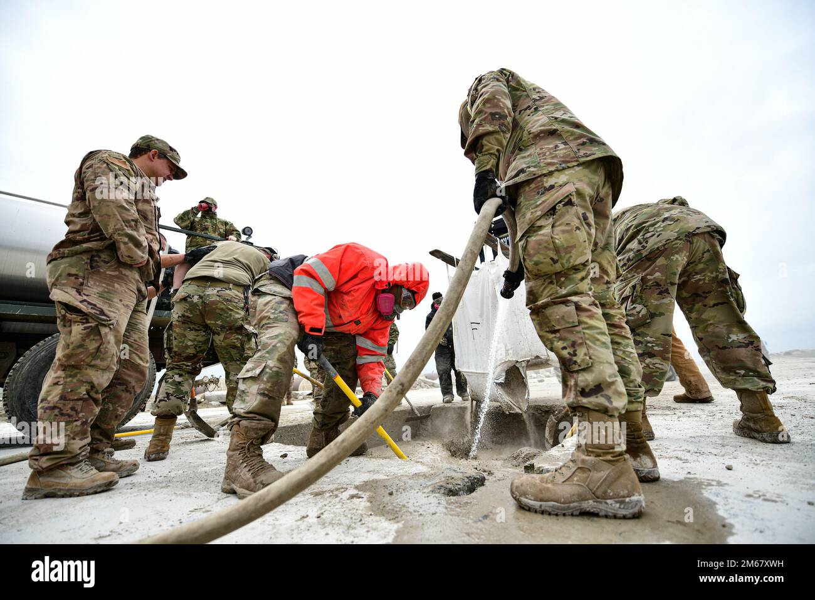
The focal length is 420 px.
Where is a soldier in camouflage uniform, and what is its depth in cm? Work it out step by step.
Position in the image: (567, 281)
Opposite edges: (518, 75), (619, 516)
Size in the image = √((619 - 518)² + (516 - 75)²) = 452 px
Physical size ≈ 135.1 cm
Depth = focal length × physical size / size in the image = 420 × 135.1 / 452 = 125.5 cm
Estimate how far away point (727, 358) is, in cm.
171.4
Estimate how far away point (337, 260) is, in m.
1.80
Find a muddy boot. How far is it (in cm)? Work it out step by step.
Position in the image: (584, 482)
Opposite edges: (513, 496), (633, 472)
Size in the image = √((633 - 513)² + (496 - 472)²) = 122 px
Physical size ≈ 31.3 cm
Depth = focal length × physical size / size in the image = 420 × 31.3 / 122 = 107.8 cm
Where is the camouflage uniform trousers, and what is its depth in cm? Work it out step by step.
Position in the image: (579, 287)
Opposite edges: (555, 172), (609, 415)
Size in the image = √((609 - 555)² + (415 - 172)²) = 249 px
Physical size ≈ 71.4 cm
Depth = focal length × physical size / size in the image = 420 × 71.4 / 249 = 120.4 cm
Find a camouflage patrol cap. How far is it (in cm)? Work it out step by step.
Position in the image: (163, 150)
Opposite edges: (141, 136), (186, 171)
Size in the image = √((186 - 141)² + (171 - 136)²) = 57 px
Physical size ≈ 25.9 cm
Depth = focal length × physical size / size in the image = 420 × 25.9 / 57 = 190.8 cm
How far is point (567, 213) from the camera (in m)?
1.21
